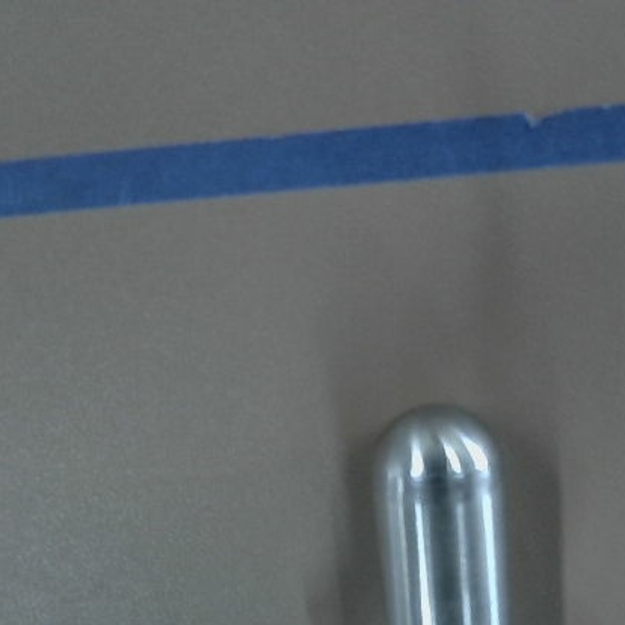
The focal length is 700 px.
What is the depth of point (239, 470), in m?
0.144
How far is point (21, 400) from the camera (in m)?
0.140
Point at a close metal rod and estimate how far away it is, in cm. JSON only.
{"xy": [438, 461], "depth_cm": 12.7}
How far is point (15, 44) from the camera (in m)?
0.121
